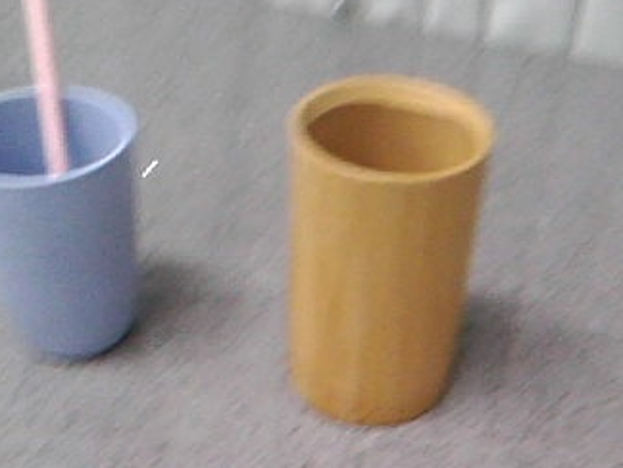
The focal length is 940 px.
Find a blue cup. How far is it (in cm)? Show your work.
Location: (52, 235)
Endpoints: (35, 95), (35, 349)
Size in pixels = 349 - 95 = 254 px
Physical size: about 11.6 cm
Depth = focal length * physical size / size in pixels = 940 * 11.6 / 254 = 42.9 cm
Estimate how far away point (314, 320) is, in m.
0.405
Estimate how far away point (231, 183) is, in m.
0.585
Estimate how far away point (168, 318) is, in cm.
48.6
